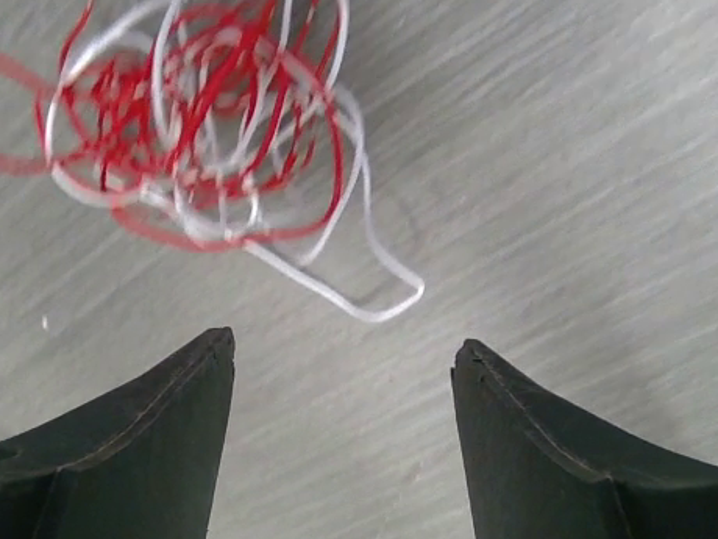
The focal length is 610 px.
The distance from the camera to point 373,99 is 7.3 inches.
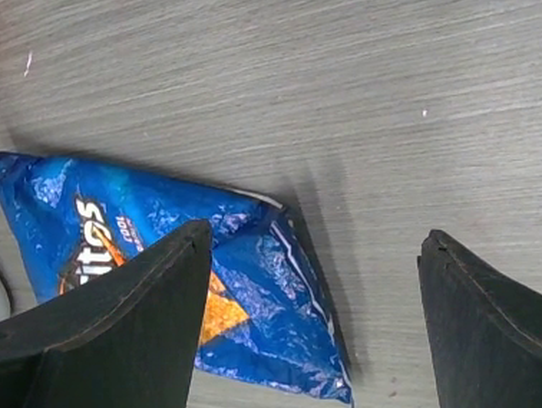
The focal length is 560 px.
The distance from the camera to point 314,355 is 16.5 inches.
